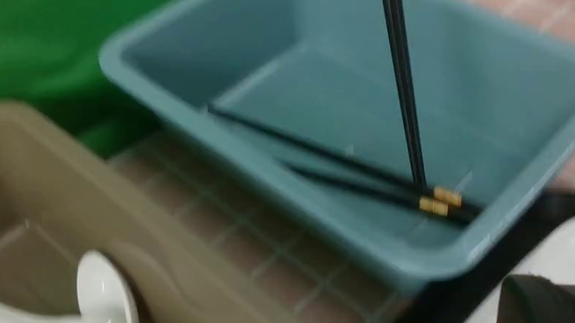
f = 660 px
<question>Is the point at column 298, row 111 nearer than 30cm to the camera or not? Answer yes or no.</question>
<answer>No.</answer>
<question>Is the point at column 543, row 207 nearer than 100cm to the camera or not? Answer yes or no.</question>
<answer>Yes.</answer>
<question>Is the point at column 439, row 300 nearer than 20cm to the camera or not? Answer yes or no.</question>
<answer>No.</answer>
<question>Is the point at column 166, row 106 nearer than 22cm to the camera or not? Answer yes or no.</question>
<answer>No.</answer>
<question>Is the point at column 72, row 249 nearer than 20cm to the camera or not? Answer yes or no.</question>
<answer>No.</answer>
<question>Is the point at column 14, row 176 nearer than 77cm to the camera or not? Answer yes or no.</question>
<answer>Yes.</answer>
